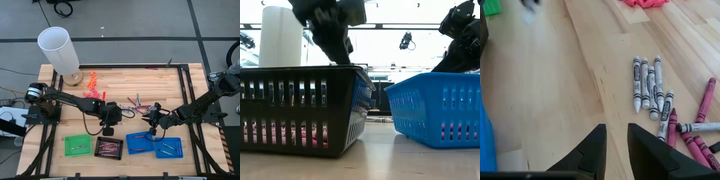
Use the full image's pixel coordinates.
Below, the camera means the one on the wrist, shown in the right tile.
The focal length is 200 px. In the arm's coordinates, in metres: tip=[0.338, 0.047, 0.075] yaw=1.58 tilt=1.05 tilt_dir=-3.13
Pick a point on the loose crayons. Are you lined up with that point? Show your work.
Loose crayons: at (650, 90)
Where the gripper would land if lowered straight down: (612, 179)
Error right in the picture ≈ 0.050 m
Error up in the picture ≈ 0.100 m
Picture right, in the arm's axes = (cos(yaw), sin(yaw)) = (cos(1.58), sin(1.58)) = (-0.009, 1.000)
Picture up, in the arm's axes = (-sin(yaw), cos(yaw)) = (-1.000, -0.009)
Move = error right · picture right + error up · picture up = 0.050 · (-0.009, 1.000) + 0.100 · (-1.000, -0.009) = (-0.100, 0.049) m
Target = tip + move = (0.338, 0.047) + (-0.100, 0.049) = (0.238, 0.096) m
Distance to move = √((-0.100)² + 0.049²) = 0.111 m
Lined up (within 0.02 m)? 0.111 ≥ 0.02, so no
